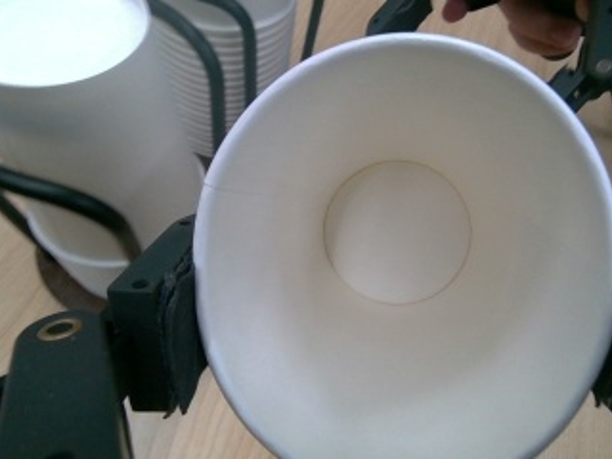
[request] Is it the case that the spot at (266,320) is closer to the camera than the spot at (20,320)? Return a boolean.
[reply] True
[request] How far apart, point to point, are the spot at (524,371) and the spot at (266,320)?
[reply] Roughly 5.3 cm.
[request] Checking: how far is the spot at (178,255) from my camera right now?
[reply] Roughly 7.9 cm.
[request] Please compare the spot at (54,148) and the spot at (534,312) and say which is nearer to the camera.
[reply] The spot at (534,312).
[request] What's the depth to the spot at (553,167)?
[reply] Roughly 7.5 cm.
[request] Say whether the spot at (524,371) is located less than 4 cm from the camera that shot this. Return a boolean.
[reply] False
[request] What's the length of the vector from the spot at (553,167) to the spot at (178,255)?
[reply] Roughly 7.2 cm.
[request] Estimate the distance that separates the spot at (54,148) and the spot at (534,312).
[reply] Roughly 13.2 cm.
